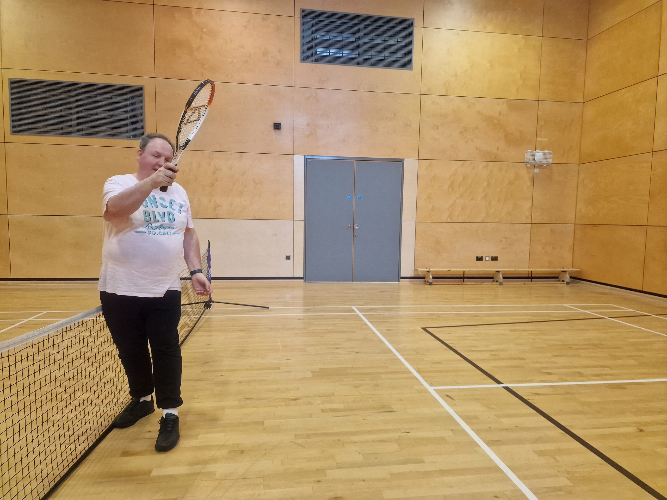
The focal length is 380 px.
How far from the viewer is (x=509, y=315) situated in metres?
6.02

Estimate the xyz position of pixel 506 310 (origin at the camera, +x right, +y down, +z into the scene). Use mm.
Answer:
(2897, 1016, 6359)

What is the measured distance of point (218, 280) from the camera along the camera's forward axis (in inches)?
334

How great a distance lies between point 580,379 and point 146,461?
3723 mm

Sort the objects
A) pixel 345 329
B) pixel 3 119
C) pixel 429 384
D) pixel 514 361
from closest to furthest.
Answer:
pixel 429 384 < pixel 514 361 < pixel 345 329 < pixel 3 119

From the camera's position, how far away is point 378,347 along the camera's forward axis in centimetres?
441

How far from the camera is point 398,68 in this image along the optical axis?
340 inches

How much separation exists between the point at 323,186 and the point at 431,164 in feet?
8.51

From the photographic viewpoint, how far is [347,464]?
7.54 ft

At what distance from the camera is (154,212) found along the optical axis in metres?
2.25

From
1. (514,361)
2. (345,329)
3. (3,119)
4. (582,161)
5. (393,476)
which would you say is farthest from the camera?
(582,161)

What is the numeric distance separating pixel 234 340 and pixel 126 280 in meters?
2.53

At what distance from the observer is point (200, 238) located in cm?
838

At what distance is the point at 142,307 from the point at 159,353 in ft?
1.04

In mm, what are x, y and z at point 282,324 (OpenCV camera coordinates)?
(-723, 1041, 5348)

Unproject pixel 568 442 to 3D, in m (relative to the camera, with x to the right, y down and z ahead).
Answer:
(1.59, 1.30, 2.57)

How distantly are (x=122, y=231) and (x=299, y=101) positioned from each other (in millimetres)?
6945

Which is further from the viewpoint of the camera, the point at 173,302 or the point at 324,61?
the point at 324,61

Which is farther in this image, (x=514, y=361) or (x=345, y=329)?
(x=345, y=329)

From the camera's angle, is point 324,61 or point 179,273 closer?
point 179,273

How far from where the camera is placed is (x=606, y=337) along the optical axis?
195 inches

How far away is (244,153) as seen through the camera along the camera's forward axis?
8320 millimetres

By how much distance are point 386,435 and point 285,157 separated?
6.87 m
